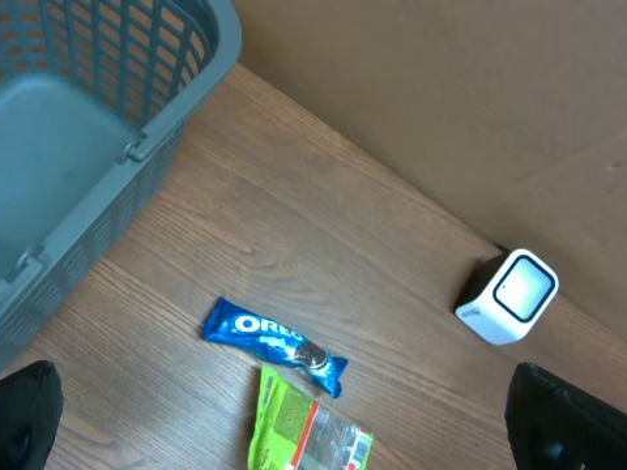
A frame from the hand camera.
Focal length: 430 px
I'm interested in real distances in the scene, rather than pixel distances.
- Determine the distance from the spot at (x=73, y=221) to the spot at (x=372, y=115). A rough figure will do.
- 50 cm.
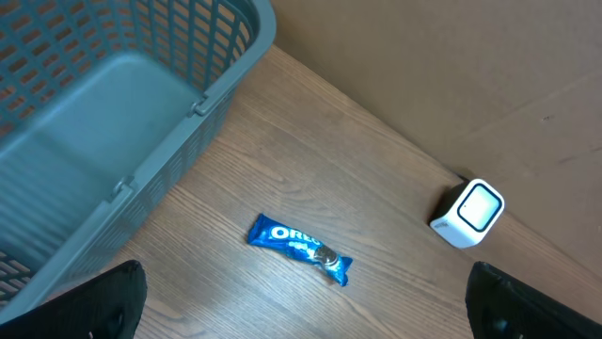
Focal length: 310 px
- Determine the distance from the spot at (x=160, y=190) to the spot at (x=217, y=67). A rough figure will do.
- 21 cm.
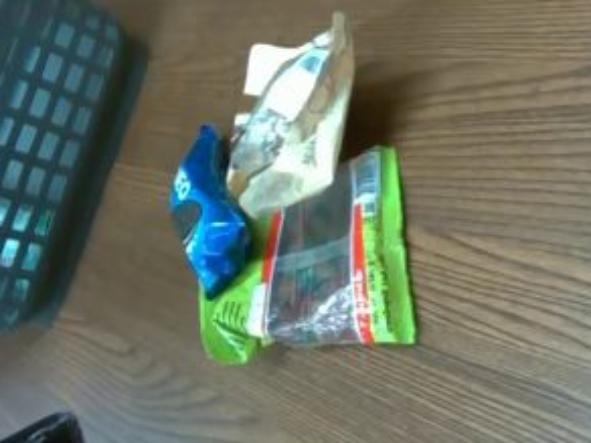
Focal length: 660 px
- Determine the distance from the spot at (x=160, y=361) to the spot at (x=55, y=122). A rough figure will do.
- 26 cm.
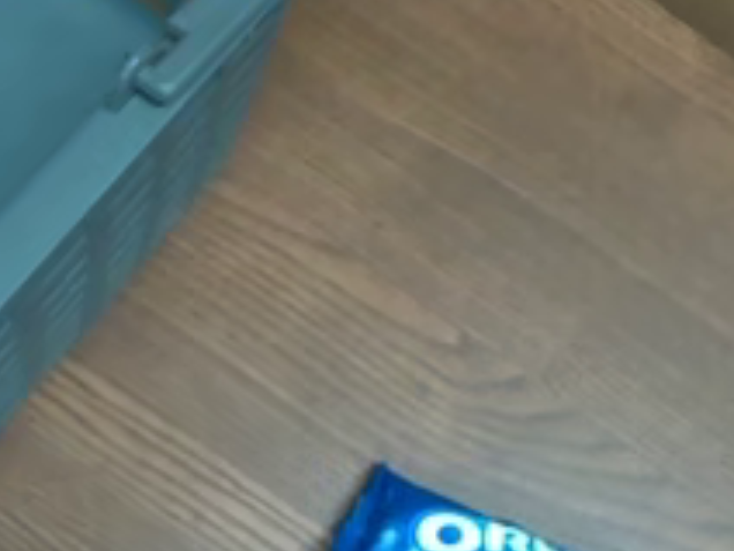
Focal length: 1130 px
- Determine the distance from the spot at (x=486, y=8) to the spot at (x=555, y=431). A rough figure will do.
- 25 cm.
